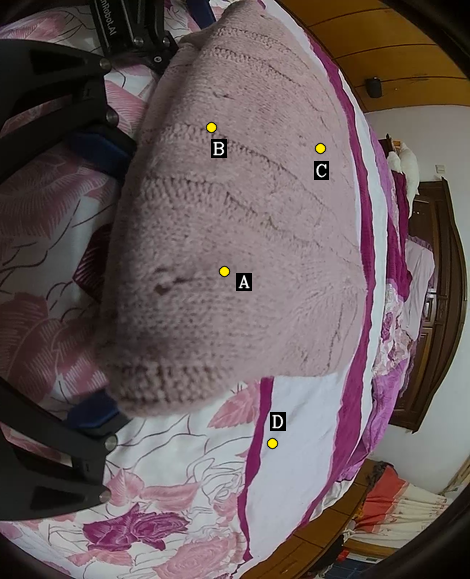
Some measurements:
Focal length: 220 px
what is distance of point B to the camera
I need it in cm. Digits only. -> 6.5
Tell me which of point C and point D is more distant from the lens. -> point D
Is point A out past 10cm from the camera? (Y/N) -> N
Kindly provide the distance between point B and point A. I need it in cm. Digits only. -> 5.1
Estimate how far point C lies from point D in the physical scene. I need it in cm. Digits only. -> 23.7
